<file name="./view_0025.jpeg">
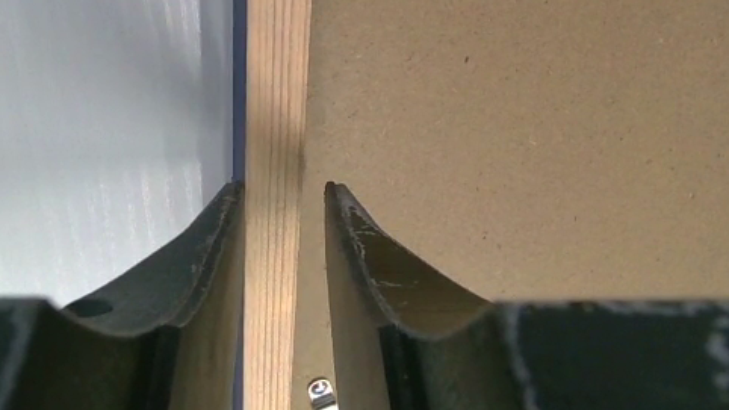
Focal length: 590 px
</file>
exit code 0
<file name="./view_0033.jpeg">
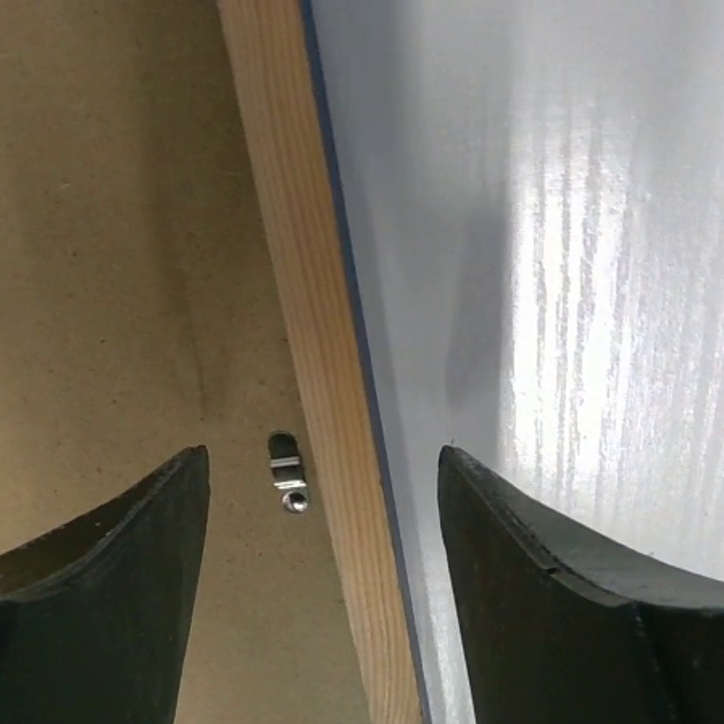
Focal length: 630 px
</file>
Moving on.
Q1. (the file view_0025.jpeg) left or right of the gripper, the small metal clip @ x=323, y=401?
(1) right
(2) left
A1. 1

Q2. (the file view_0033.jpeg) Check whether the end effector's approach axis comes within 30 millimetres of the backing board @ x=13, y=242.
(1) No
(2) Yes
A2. 1

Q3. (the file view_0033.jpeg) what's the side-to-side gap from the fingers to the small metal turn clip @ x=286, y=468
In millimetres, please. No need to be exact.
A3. Left by 9 millimetres

